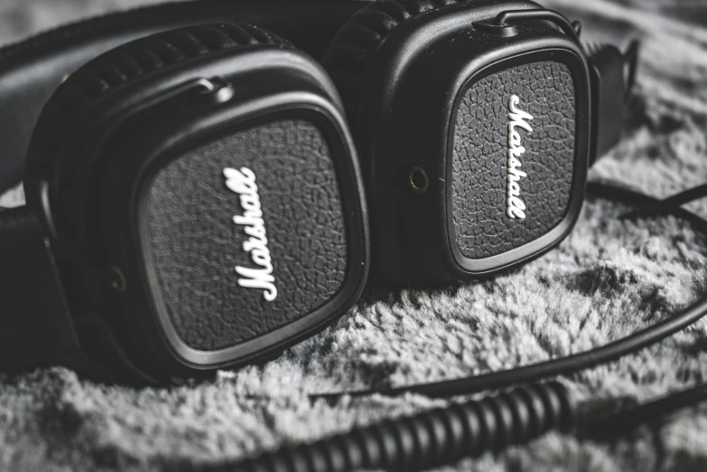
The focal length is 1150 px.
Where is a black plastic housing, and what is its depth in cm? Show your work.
Pixel: (130, 172)
Edges: (81, 340), (295, 50)
Apparent size = √((295 − 81)² + (340 − 50)²) = 360 px
Real size ≈ 7.1 cm
Depth = focal length × real size / apparent size = 1150 × 7.1 / 360 = 22.7 cm
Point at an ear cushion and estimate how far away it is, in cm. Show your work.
Pixel: (133, 70)
Edges: (35, 127), (263, 29)
Apparent size = √((263 − 35)² + (127 − 29)²) = 248 px
Real size ≈ 5.0 cm
Depth = focal length × real size / apparent size = 1150 × 5.0 / 248 = 23.2 cm
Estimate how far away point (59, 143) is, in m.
0.227
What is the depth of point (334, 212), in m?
0.247
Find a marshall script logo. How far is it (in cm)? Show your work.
Pixel: (253, 231)
Edges: (241, 167), (265, 299)
Apparent size = √((265 − 241)² + (299 − 167)²) = 134 px
Real size ≈ 2.8 cm
Depth = focal length × real size / apparent size = 1150 × 2.8 / 134 = 24.0 cm
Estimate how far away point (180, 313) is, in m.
0.232
